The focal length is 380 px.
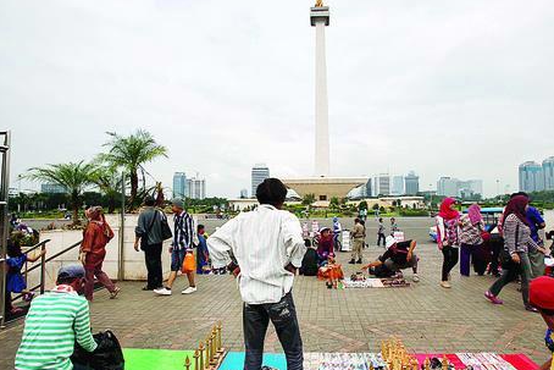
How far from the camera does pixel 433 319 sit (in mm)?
6001

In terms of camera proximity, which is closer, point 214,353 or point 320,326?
point 214,353

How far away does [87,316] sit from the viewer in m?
3.61

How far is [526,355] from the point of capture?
14.3ft

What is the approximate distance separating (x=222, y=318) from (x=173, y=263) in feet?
9.35

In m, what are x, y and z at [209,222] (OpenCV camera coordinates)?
(-7.13, 4.08, 40.95)

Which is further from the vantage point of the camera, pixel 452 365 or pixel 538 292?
pixel 452 365

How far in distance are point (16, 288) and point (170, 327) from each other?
10.9 ft

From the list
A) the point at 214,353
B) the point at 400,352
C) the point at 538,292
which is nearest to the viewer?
the point at 538,292

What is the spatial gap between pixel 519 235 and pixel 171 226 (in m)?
8.08

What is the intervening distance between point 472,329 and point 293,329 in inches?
153

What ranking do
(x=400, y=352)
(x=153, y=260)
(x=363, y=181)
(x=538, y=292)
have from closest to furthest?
(x=538, y=292) → (x=400, y=352) → (x=153, y=260) → (x=363, y=181)

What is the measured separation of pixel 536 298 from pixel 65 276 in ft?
12.8

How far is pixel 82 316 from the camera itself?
11.7 ft

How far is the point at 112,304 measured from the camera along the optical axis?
7.44 meters

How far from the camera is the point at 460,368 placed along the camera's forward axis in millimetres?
4068

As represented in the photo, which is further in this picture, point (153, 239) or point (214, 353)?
point (153, 239)

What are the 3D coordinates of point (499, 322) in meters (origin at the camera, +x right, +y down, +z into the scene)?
(3.50, 2.17, 5.68)

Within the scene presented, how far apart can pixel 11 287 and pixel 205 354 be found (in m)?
4.60

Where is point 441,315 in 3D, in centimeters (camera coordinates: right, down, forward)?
(279, 222, 620)

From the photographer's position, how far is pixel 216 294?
8.17 metres

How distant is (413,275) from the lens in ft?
32.6

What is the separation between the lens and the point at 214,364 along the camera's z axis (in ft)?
14.1
